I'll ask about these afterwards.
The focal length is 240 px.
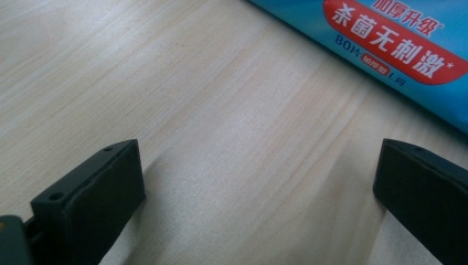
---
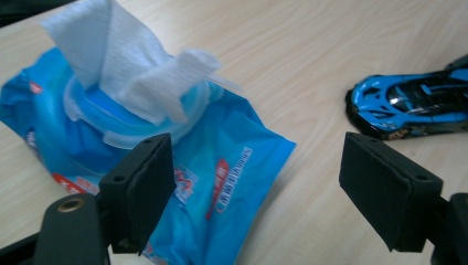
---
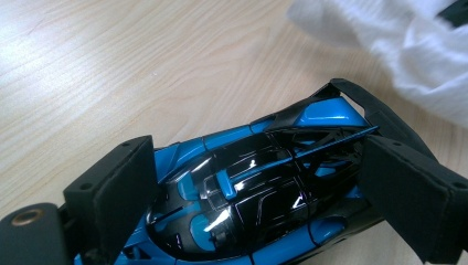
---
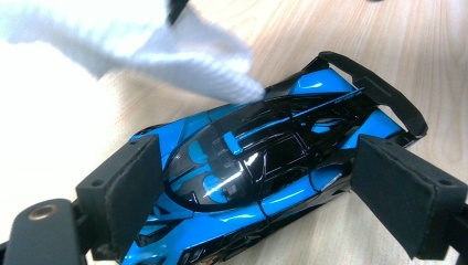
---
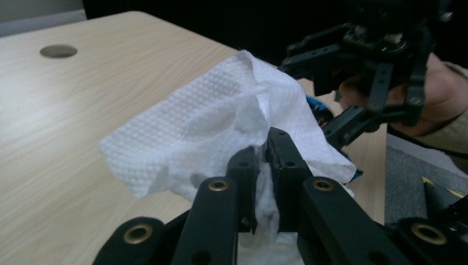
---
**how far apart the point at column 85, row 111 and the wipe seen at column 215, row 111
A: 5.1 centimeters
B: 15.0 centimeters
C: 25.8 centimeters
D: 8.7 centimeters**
C: 25.8 centimeters

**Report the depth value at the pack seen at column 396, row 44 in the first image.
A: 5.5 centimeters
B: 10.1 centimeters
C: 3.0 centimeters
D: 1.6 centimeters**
B: 10.1 centimeters

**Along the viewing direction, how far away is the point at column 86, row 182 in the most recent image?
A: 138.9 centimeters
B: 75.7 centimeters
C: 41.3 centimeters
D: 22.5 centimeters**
D: 22.5 centimeters

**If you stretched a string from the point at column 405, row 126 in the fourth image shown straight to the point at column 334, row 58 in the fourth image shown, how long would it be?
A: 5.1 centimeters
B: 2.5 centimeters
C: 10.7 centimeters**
A: 5.1 centimeters

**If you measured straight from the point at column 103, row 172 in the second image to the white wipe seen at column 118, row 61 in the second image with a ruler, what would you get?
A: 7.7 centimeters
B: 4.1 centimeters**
A: 7.7 centimeters

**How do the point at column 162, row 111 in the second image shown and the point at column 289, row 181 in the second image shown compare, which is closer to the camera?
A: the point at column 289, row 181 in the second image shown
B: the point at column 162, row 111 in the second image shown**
B: the point at column 162, row 111 in the second image shown

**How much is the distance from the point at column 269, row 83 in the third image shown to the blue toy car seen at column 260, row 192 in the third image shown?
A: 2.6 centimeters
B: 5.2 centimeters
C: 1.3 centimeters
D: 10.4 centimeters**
D: 10.4 centimeters

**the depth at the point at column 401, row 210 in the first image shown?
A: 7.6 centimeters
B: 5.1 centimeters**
A: 7.6 centimeters

